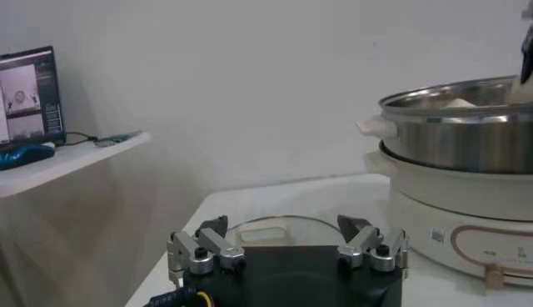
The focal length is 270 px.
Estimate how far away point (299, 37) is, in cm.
66.9
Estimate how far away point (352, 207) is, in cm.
57.9
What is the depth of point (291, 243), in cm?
44.6
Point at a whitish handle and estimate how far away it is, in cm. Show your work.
Pixel: (378, 127)
Edge pixels: (357, 122), (397, 130)
Apparent span = √((397 - 357)² + (130 - 122)²) = 41 px
Physical span ≈ 6.3 cm
Distance = focal length · physical span / apparent span = 270 · 6.3 / 41 = 41.5 cm
